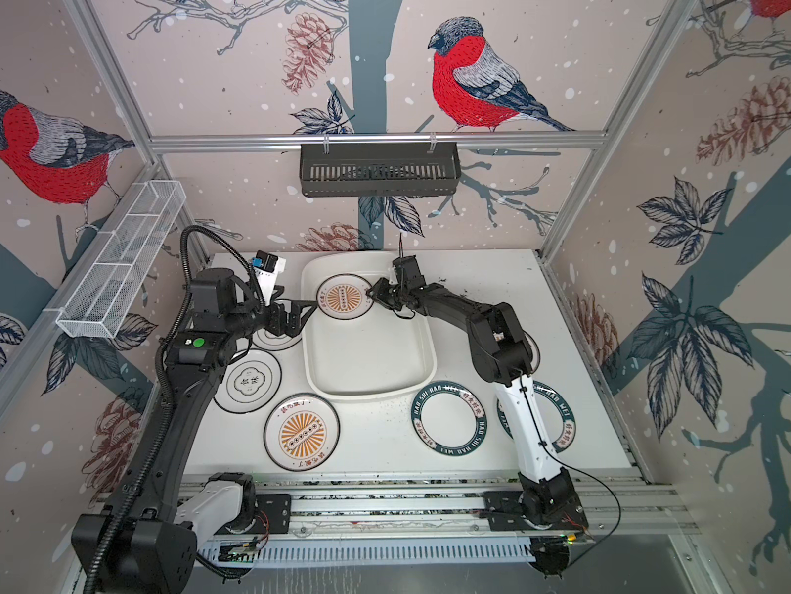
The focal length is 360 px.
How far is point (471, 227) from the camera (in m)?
1.206
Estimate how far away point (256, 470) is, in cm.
81.0
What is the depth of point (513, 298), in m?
1.112
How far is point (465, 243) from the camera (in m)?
1.255
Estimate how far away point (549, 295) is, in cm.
112.6
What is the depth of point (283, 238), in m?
1.229
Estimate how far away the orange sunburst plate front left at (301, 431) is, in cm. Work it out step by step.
Actual size ≈ 18.2 cm
Endpoints: (263, 431), (339, 431)
Apparent size = 339 - 263 = 76 px
Depth = focal length × actual size / apparent size = 360 × 18.2 / 76 = 86.2 cm
